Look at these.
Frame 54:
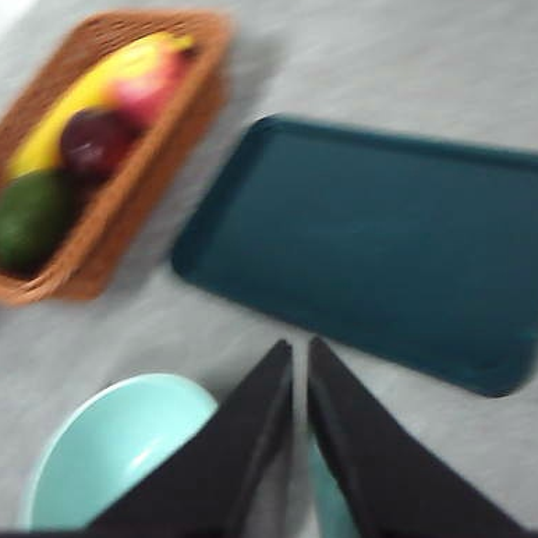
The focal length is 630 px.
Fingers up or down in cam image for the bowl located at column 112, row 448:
Down
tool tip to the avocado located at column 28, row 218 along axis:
34.4 cm
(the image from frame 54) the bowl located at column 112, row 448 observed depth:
37.4 cm
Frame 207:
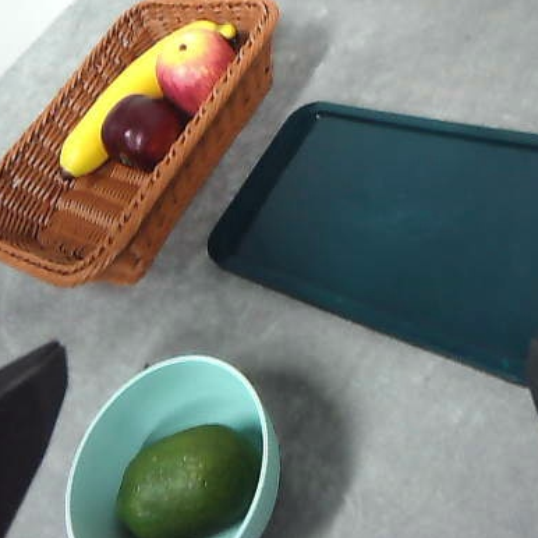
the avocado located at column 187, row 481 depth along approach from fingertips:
14.8 cm
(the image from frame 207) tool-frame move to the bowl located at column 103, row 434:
Left 11.2 cm, then down 18.2 cm, then forward 18.9 cm
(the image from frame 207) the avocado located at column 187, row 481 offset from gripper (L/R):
Left 5.7 cm
